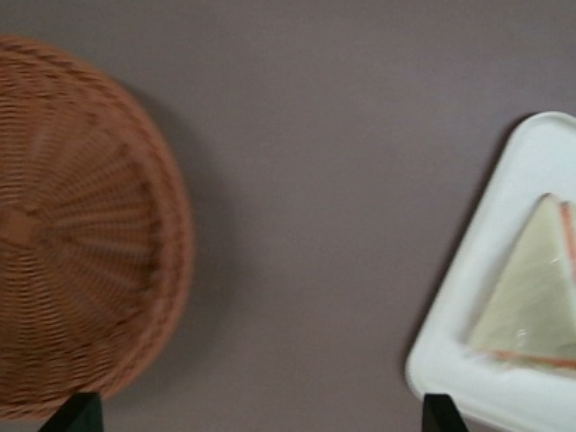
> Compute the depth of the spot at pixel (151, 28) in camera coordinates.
Around 44.0 cm
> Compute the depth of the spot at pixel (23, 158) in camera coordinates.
Around 44.7 cm
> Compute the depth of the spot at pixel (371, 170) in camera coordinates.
Around 45.2 cm
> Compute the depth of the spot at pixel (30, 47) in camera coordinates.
Around 39.7 cm
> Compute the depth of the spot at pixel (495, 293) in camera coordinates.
Around 45.8 cm
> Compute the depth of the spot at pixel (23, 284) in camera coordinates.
Around 46.1 cm
